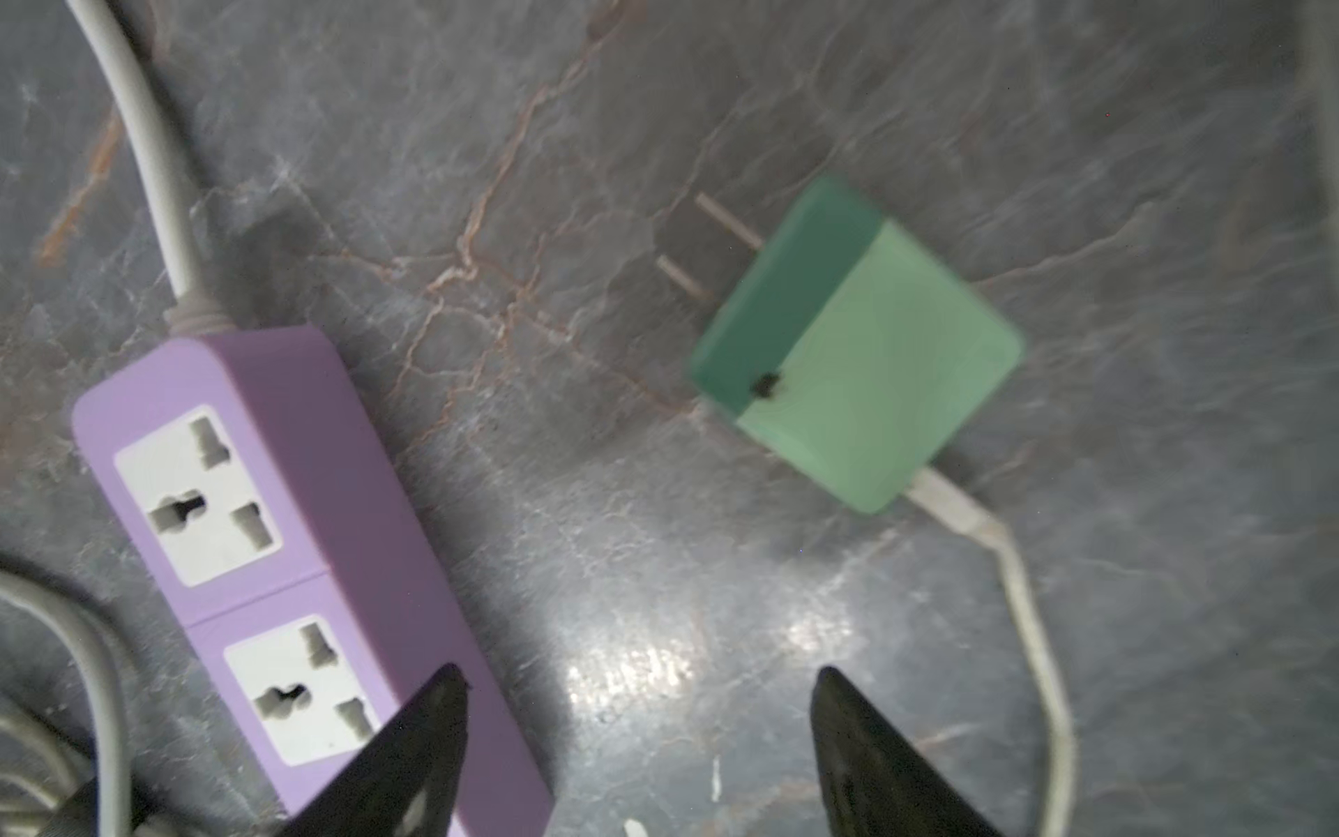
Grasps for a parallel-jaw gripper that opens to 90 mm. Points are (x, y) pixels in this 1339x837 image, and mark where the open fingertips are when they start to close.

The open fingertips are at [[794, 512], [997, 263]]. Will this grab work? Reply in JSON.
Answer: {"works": true}

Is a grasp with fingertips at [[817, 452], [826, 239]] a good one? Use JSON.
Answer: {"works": false, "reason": "too_narrow"}

